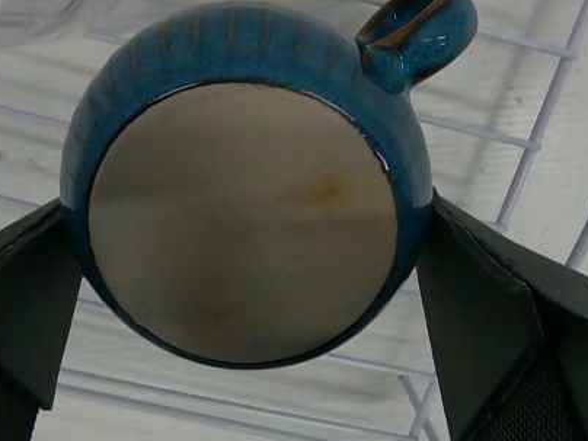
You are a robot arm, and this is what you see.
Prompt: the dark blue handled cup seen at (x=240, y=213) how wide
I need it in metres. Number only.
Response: 0.073

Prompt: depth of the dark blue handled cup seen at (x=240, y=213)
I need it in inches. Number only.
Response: 4.2

